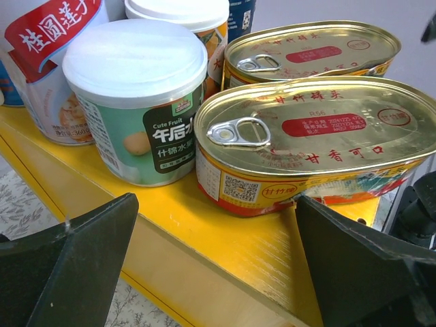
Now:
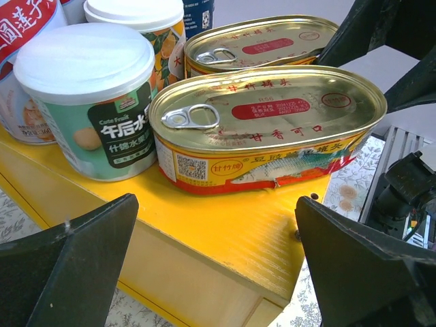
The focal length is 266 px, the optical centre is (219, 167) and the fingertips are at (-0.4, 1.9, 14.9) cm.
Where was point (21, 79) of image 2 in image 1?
[72, 79]
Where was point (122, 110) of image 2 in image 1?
[177, 113]
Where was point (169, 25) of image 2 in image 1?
[215, 26]
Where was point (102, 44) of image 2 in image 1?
[154, 43]
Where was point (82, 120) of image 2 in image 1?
[135, 124]
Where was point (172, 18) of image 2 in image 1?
[218, 18]
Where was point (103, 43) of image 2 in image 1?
[155, 42]
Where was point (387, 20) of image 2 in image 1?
out of view
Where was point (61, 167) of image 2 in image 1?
[99, 168]
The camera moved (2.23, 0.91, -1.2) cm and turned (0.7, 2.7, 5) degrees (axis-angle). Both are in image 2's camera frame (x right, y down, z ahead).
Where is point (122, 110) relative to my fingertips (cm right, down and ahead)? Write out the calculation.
Same point in image 1: (177, 113)
Lens distortion: small
With the camera's turn undone = (177, 113) rotated by (-0.7, -2.7, -5) degrees = (160, 120)
Shift in x = 160 − 122 = 38 px
Pixels from centre = 160 − 219 = -59 px
Depth = (focal length × move right − pixels from centre × move ahead) ÷ shift = (266 × 2.23 − (-59) × (-1.2)) ÷ 38 = (593.18 − 70.8) ÷ 38 = 522.38 ÷ 38 = 13.7 cm
Right of the camera = (x − centre x) × depth ÷ focal length = (122 − 219) × 13.7 ÷ 266 = -5.0 cm
Down from the camera = (y − centre y) × depth ÷ focal length = (110 − 167) × 13.7 ÷ 266 = -2.9 cm
From the fingertips = (right, down, depth) − fingertips = (-5.0, -2.9, 13.7) − (-0.4, 1.9, 14.9) = (-4.6, -4.8, -1.2) cm
Between the fingers? no
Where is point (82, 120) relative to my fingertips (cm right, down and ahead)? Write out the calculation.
Same point in image 1: (135, 124)
Lens distortion: small
With the camera's turn undone = (135, 124) rotated by (-0.7, -2.7, -5) degrees = (118, 135)
Shift in x = 118 − 82 = 36 px
Pixels from centre = 118 − 219 = -101 px
Depth = (focal length × move right − pixels from centre × move ahead) ÷ shift = (266 × 2.23 − (-101) × (-1.2)) ÷ 36 = (593.18 − 121.2) ÷ 36 = 471.98 ÷ 36 = 13.1 cm
Right of the camera ≈ -6.9 cm
Down from the camera ≈ -2.4 cm
From the fingertips = (right, down, depth) − fingertips = (-6.9, -2.4, 13.1) − (-0.4, 1.9, 14.9) = (-6.5, -4.3, -1.8) cm
Between the fingers? no
